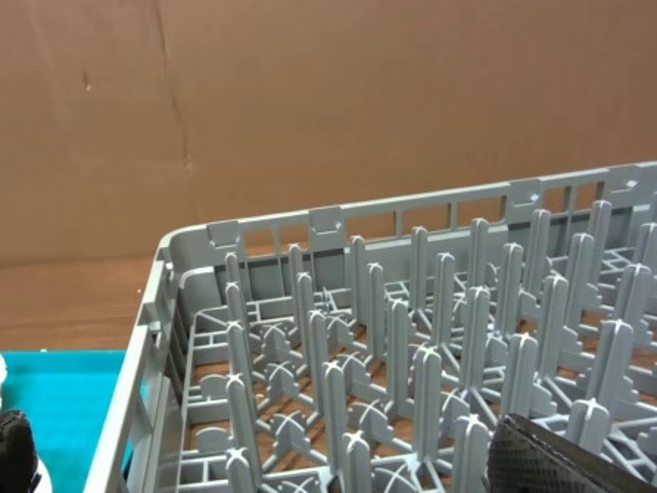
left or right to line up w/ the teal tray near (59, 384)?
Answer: left
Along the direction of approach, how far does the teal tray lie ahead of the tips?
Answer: 10.2 inches
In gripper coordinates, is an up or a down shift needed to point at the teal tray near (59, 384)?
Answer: down
